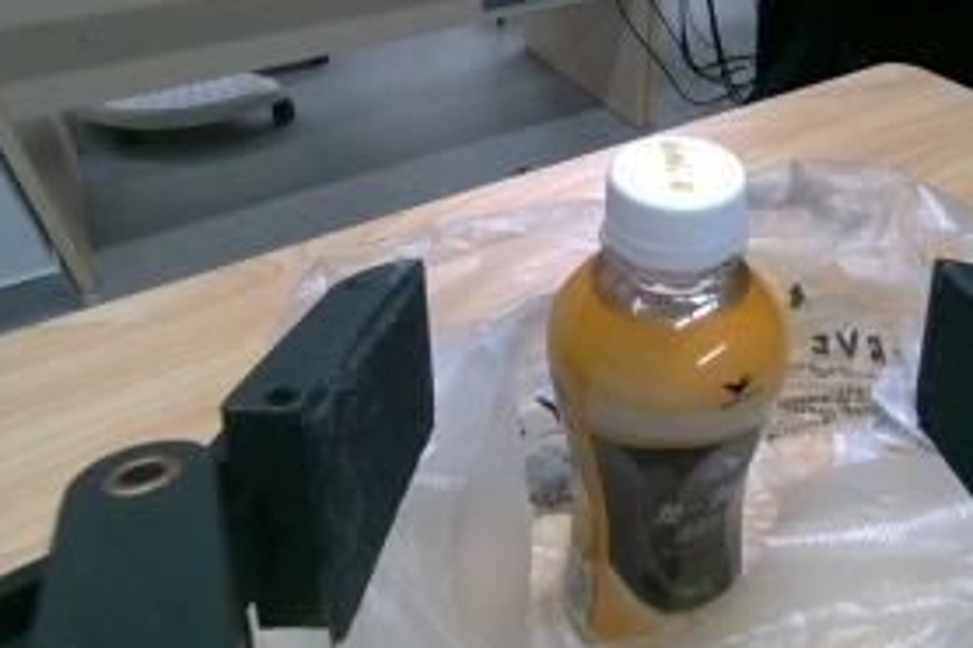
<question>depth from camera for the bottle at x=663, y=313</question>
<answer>about 6.5 inches</answer>
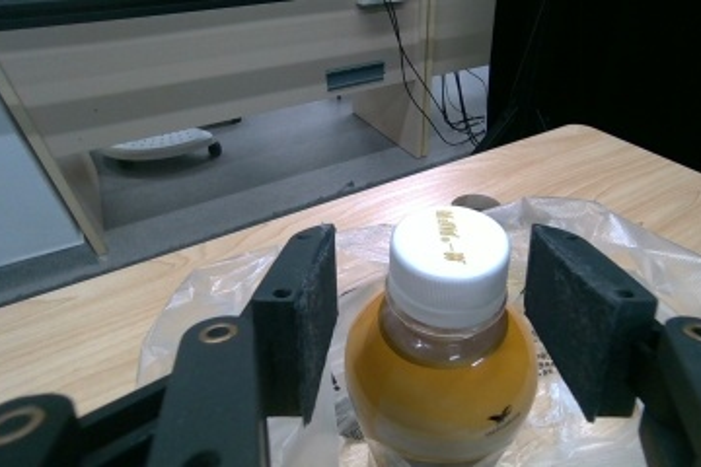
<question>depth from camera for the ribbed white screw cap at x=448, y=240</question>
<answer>about 4.0 inches</answer>
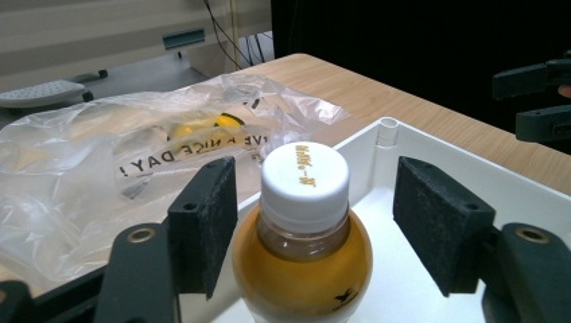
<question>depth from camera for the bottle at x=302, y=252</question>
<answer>about 4.0 inches</answer>
